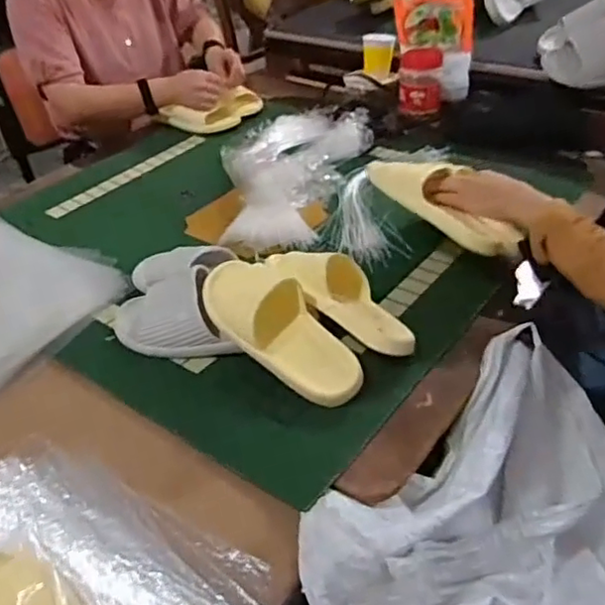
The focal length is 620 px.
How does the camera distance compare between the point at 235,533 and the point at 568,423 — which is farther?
the point at 568,423

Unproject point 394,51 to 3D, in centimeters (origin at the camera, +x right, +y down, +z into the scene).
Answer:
(22.0, -60.4, 153.0)

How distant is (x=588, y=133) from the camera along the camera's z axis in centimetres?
129.2

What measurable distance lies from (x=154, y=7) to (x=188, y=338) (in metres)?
1.228

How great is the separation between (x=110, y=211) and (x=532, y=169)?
848 millimetres

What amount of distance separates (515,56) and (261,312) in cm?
126.3

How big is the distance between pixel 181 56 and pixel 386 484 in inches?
58.80

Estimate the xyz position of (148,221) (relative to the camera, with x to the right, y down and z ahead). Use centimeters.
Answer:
(-31.2, -16.2, 124.9)

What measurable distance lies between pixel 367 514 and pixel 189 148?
3.331 feet

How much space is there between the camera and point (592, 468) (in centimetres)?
88.0

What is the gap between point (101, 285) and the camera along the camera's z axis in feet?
3.229

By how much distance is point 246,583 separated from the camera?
59.0cm

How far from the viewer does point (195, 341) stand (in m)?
0.839

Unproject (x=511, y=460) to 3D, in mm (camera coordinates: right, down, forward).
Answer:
(289, 220, 856)

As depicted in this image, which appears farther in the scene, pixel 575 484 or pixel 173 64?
pixel 173 64

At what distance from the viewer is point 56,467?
686 mm

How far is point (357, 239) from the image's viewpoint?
1.061 meters

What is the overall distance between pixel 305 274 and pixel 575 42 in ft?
2.952

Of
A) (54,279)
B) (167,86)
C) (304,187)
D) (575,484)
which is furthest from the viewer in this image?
(167,86)

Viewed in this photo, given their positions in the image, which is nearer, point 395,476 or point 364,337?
point 395,476

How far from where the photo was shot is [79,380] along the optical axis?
0.818 meters

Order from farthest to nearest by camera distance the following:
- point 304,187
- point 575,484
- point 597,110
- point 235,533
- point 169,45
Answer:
1. point 169,45
2. point 597,110
3. point 304,187
4. point 575,484
5. point 235,533

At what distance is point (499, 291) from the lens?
936 millimetres
